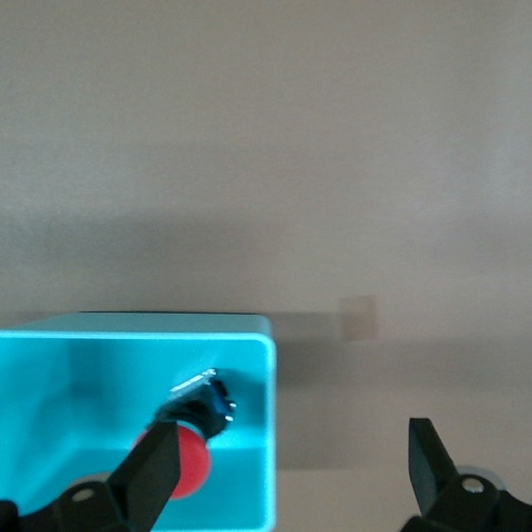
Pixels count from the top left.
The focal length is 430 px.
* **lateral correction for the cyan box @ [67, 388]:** Left: 15 centimetres.
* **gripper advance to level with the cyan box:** 10 centimetres.
